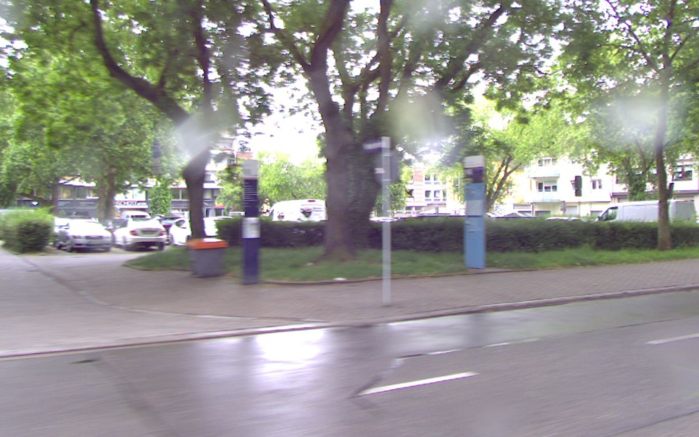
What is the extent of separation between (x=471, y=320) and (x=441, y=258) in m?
1.76

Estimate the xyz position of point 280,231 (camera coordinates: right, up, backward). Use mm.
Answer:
(-2496, -435, -21828)

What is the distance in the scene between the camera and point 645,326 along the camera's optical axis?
8.44 m

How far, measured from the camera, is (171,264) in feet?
52.3

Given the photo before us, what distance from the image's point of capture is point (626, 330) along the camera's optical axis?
26.7ft

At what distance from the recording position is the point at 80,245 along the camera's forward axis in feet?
87.6

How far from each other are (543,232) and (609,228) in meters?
4.62

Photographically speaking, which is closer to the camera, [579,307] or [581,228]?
[579,307]

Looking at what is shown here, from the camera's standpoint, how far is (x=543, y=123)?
175 feet

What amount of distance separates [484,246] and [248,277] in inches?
360

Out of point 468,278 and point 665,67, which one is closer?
point 468,278

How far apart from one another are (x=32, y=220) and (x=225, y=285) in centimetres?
1663

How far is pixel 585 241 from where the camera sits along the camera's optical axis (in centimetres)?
2261

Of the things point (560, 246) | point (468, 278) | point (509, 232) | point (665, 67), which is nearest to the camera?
point (468, 278)

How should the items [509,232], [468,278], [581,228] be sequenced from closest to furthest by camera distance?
[468,278] → [509,232] → [581,228]

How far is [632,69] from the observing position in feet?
81.3

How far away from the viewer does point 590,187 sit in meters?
65.5

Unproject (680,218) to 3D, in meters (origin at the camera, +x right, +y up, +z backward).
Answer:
(13.73, 0.00, -25.86)

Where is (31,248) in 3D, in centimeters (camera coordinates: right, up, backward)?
(-1283, -118, -2397)

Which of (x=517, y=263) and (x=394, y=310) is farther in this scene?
(x=517, y=263)

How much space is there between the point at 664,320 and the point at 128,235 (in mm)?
22443

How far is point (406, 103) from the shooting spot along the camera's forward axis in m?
19.1

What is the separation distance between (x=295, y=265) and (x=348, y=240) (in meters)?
4.85
